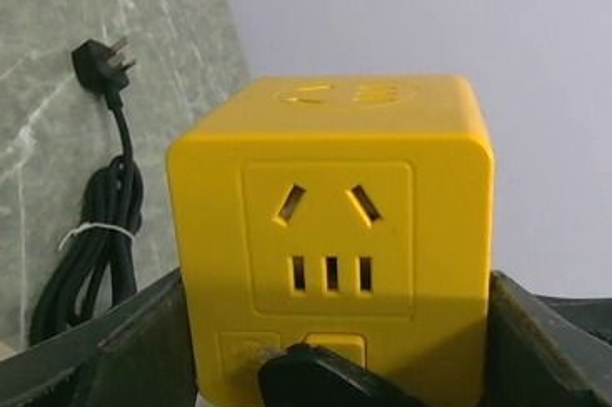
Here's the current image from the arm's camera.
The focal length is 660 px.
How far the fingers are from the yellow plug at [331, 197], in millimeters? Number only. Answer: 39
